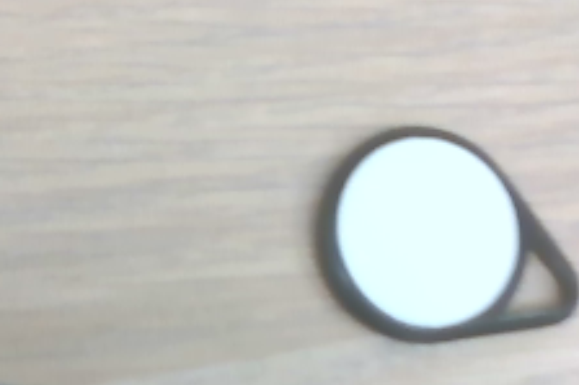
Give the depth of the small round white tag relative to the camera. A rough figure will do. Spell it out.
Twenty-five centimetres
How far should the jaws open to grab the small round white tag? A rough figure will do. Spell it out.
Three centimetres
